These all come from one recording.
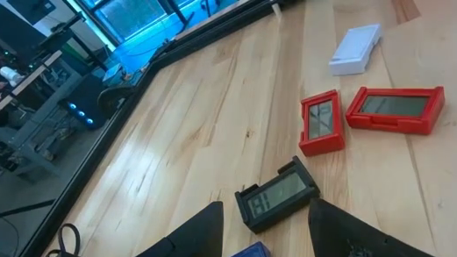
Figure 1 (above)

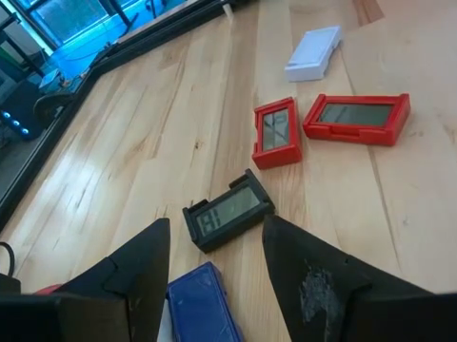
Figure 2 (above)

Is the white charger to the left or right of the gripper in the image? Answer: right
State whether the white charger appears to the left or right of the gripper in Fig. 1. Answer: right
